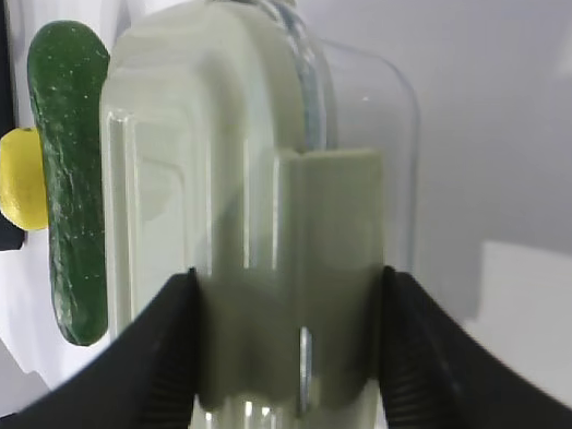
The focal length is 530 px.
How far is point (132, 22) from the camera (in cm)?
26.8
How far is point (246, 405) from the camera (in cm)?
9.7
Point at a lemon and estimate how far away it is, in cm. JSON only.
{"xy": [21, 190], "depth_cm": 33.4}
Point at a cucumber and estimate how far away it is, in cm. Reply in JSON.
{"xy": [69, 58], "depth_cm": 25.5}
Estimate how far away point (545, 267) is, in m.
0.128
